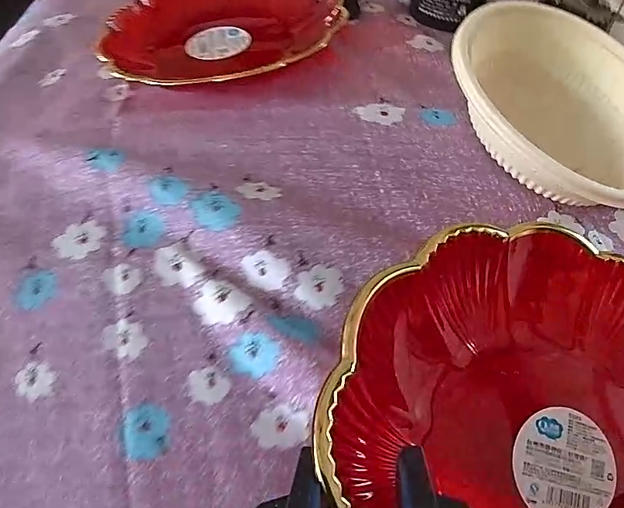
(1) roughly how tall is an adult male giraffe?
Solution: an adult male giraffe is usually around 5 to 5.5 metres tall.
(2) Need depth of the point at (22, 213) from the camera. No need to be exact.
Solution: 9 inches.
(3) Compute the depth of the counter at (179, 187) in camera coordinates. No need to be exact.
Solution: 9 inches.
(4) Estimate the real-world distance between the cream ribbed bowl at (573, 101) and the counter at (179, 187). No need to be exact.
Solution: Around 10 inches.
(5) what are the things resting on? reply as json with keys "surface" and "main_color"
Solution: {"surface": "cloth-covered surface", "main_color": "purple"}
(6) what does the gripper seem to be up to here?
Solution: it seems to be reaching for or handling the red dish closest to it.
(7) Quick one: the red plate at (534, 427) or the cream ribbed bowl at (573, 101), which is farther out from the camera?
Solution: The cream ribbed bowl is further away.
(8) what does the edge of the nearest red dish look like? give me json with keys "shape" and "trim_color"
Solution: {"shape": "scalloped", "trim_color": "gold"}
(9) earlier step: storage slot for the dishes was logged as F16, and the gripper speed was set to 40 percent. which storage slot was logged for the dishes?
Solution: the dishes were logged to slot F16.
